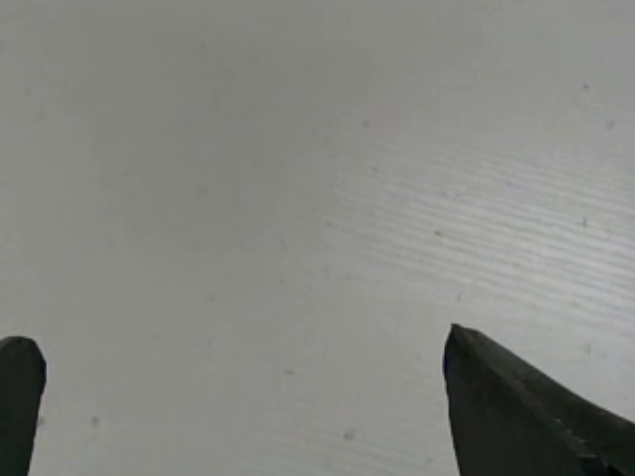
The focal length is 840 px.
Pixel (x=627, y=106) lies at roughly 36.0 centimetres from the camera.
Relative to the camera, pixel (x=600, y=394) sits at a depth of 33.5 centimetres.
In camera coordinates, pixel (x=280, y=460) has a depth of 33.4 centimetres.
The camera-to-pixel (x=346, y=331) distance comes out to 34.4 centimetres.
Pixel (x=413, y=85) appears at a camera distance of 36.5 centimetres.
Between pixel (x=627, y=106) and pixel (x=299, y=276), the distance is 15.6 centimetres.
